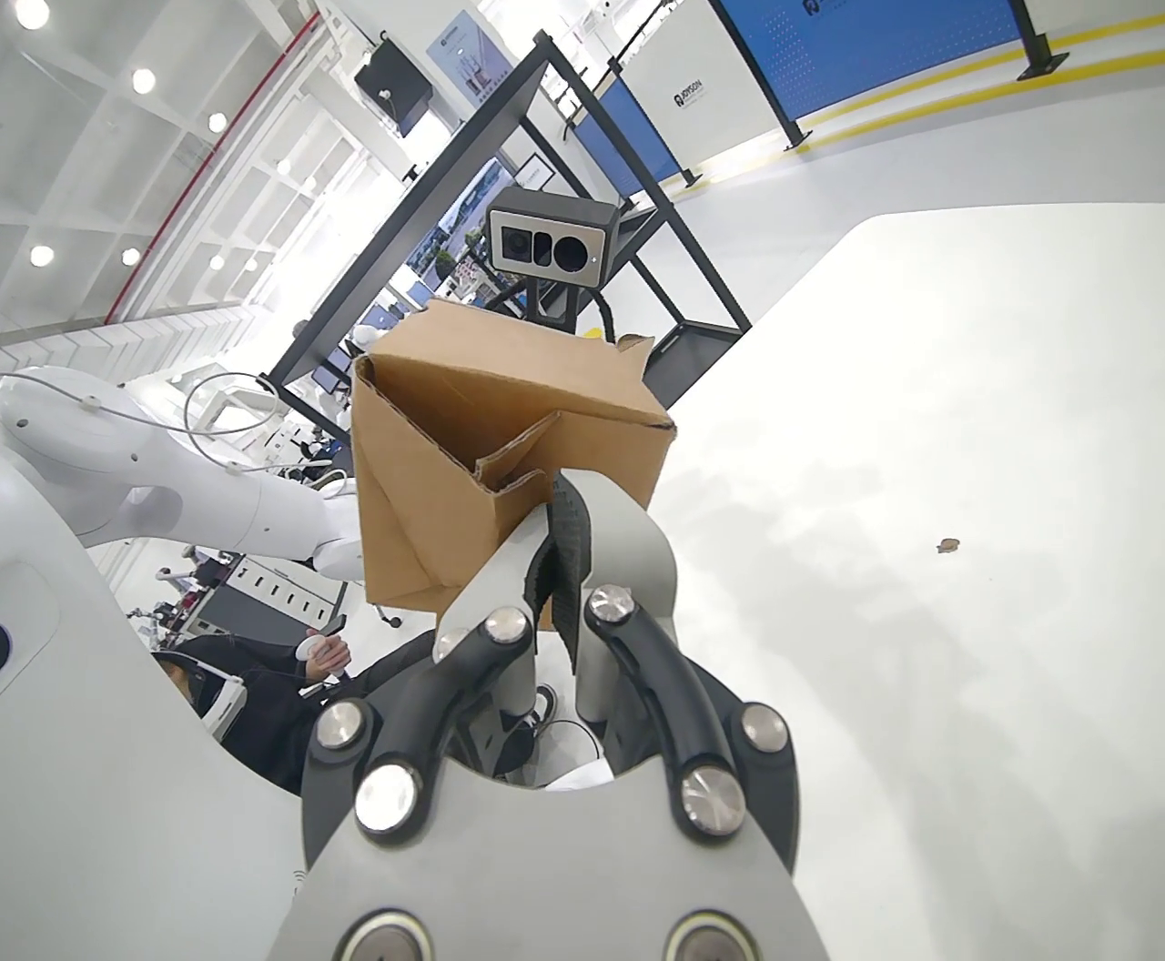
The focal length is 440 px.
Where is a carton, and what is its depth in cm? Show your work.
Location: (471, 405)
Edge pixels: (355, 465), (674, 435)
Span in pixels = √((674 - 355)² + (465 - 435)²) = 320 px
Actual span ≈ 9.2 cm
Depth = focal length × actual span / span in pixels = 440 × 9.2 / 320 = 12.6 cm
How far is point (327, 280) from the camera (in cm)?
474.7
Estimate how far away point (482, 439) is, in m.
0.13
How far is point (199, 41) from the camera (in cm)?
312.8
